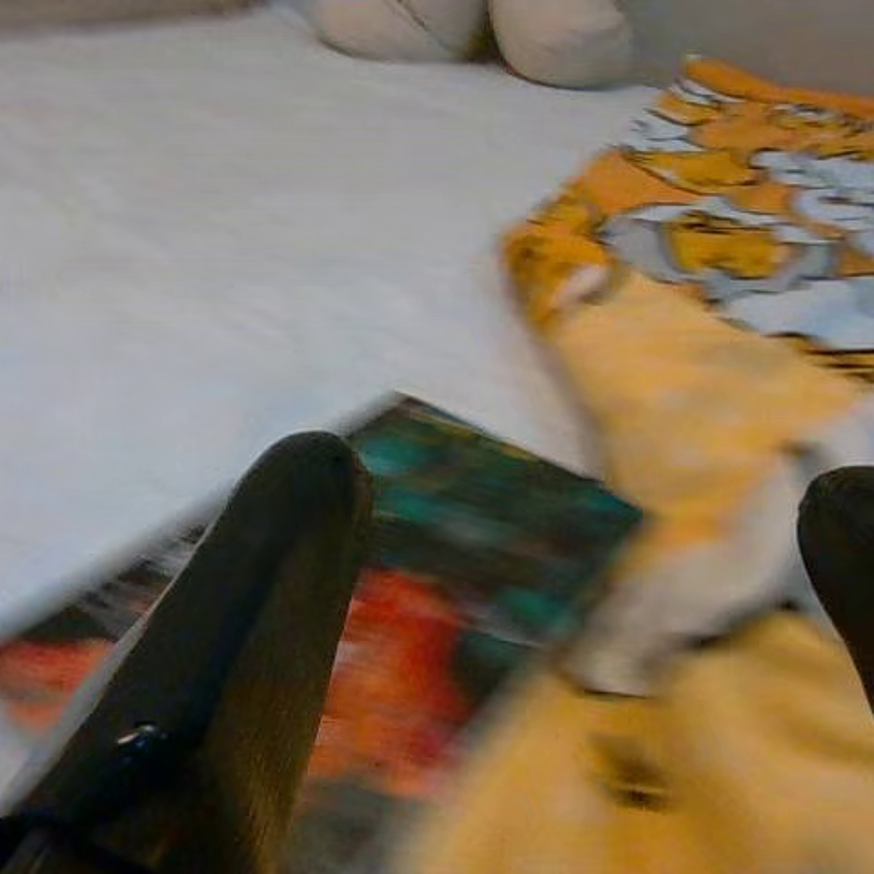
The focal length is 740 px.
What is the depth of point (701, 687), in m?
0.187
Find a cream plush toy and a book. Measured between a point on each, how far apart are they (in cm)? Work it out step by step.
Cream plush toy: pixel (569, 44), depth ~ 94.8 cm
Book: pixel (496, 541), depth ~ 27.4 cm
Offset across the image ~ 54.4 cm
Depth offset = 94.8 - 27.4 = 67.4 cm
Straight-line distance = sqrt(offset across the image**2 + depth offset**2) = sqrt(54.4**2 + 67.4**2) = 86.6 cm
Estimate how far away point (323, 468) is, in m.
0.090
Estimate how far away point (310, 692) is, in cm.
7.7
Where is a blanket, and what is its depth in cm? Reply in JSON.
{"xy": [791, 283], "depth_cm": 50.1}
